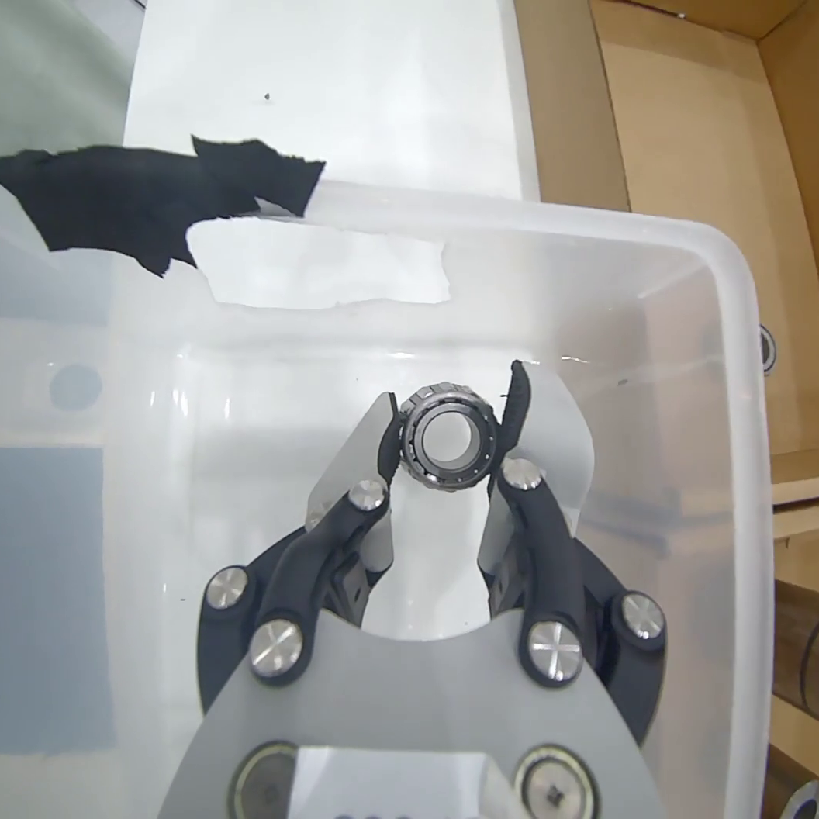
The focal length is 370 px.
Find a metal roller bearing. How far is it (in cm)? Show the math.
Location: (432, 402)
Endpoints: (447, 382), (450, 490)
Size in pixels = sqrt((450 - 447)**2 + (490 - 382)**2) = 108 px
True size ~ 3.6 cm
Distance from the camera = focal length * true size / size in pixels = 370 * 3.6 / 108 = 12.3 cm
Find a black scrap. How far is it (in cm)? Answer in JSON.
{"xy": [136, 203], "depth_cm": 7.9}
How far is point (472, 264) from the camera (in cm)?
10.7
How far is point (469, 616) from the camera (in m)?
0.172
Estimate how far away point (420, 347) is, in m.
0.180
